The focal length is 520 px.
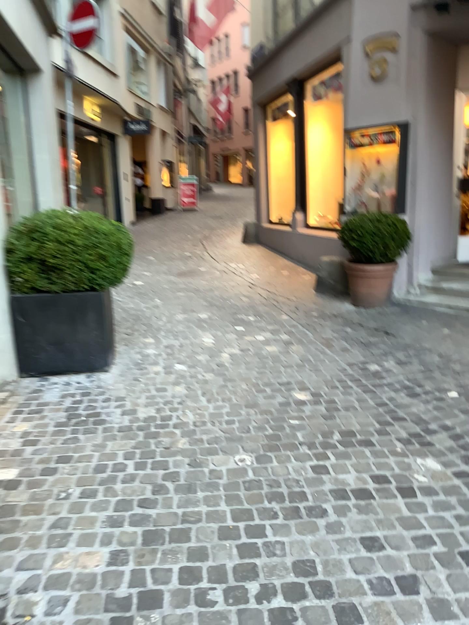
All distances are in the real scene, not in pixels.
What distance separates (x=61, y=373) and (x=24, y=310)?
0.51m

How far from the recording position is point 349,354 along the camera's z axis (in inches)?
157

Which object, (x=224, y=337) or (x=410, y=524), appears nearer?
(x=410, y=524)

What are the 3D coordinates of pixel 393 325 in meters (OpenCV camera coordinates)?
(1.43, 0.17, 4.65)

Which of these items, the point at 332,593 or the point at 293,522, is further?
the point at 293,522

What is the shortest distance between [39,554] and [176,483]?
65 centimetres

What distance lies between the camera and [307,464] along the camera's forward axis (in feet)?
8.25

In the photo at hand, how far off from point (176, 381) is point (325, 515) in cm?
166

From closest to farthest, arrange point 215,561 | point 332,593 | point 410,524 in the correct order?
point 332,593
point 215,561
point 410,524

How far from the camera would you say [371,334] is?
4.41m

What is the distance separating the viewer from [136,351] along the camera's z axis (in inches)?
160

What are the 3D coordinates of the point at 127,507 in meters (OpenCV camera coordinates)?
(-0.44, 0.84, 2.17)

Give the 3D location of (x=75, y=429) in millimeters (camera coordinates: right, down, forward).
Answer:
(-868, 683, 2855)

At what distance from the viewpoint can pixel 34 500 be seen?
221 cm

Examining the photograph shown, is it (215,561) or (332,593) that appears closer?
(332,593)

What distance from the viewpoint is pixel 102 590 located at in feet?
5.63

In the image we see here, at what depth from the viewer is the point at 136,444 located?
270 centimetres

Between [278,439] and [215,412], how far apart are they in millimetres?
490

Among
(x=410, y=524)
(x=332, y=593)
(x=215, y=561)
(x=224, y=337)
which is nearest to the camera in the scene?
(x=332, y=593)

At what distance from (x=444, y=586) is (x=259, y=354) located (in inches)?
94.8

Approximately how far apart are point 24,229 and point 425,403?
2908 mm

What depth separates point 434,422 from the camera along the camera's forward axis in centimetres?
292

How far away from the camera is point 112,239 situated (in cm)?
377
